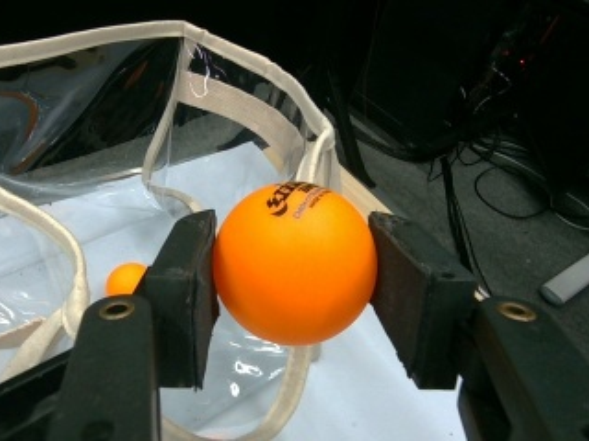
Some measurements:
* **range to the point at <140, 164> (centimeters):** 36
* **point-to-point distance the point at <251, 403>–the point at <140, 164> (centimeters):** 23
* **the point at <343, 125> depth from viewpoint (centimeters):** 149
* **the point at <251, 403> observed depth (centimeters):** 30
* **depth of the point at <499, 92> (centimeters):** 173
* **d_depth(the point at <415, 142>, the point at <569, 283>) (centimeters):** 35
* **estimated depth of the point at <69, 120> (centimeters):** 27
